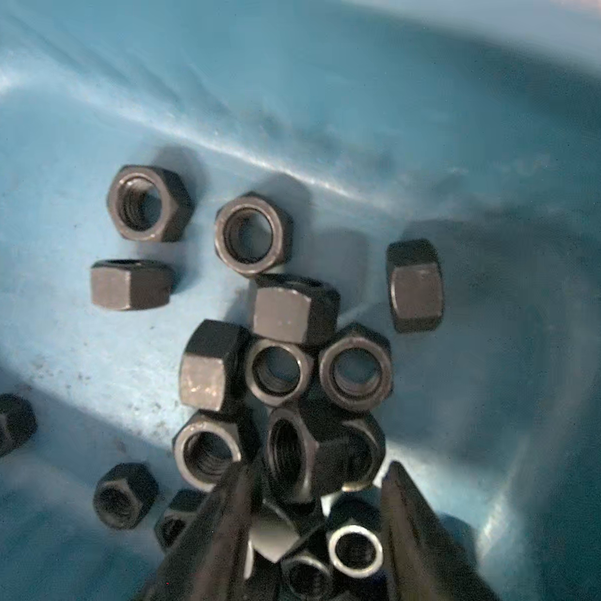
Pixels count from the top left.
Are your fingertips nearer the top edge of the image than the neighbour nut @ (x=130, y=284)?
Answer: No.
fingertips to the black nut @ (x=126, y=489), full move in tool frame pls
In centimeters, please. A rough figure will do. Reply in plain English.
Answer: I can touch the black nut @ (x=126, y=489) with my fingertips by moving 6 cm to the left, 2 cm down and 1 cm forward.
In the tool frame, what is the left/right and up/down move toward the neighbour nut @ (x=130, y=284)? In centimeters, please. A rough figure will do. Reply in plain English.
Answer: To line the gripper up with the neighbour nut @ (x=130, y=284) in its own frame, it should move 5 cm to the left and 5 cm up.
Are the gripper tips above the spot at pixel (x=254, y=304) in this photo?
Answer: No.
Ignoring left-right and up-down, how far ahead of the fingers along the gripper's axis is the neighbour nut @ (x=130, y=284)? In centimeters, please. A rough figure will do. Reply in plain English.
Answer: In the gripper's forward direction, the gap from the tips to the neighbour nut @ (x=130, y=284) measures 2 cm.
